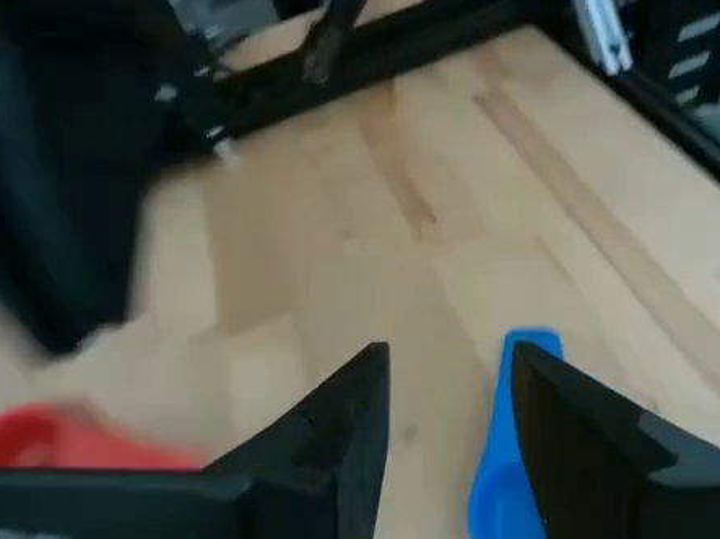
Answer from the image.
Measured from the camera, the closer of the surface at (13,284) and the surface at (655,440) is the surface at (655,440).
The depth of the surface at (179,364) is 34.0 cm.
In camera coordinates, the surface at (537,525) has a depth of 22.8 cm.
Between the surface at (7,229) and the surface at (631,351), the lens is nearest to the surface at (7,229).
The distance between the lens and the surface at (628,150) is 35.5 cm.
